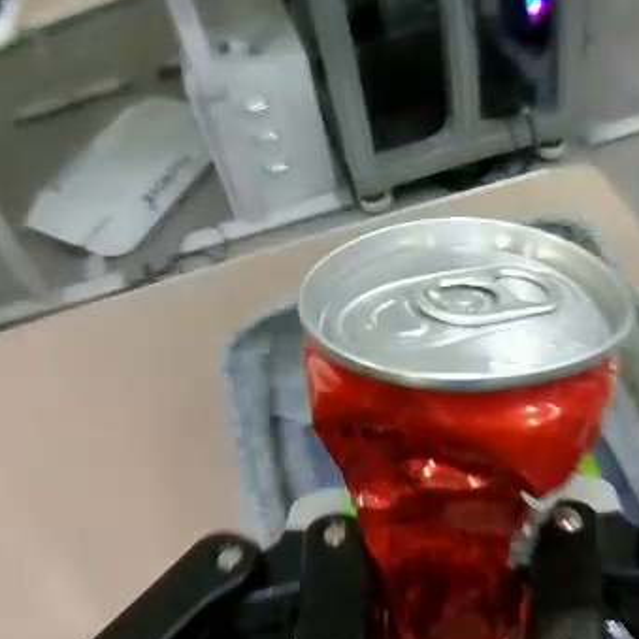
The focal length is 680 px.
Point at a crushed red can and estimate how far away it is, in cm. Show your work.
Position in the image: (462, 342)
Edge pixels: (336, 461), (598, 430)
Span in the image = √((598 - 336)² + (461 - 430)²) = 264 px
Real span ≈ 4.2 cm
Distance = focal length · real span / span in the image = 680 · 4.2 / 264 = 10.8 cm
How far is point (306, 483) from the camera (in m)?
0.371
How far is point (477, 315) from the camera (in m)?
0.105
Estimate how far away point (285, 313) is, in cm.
37.4
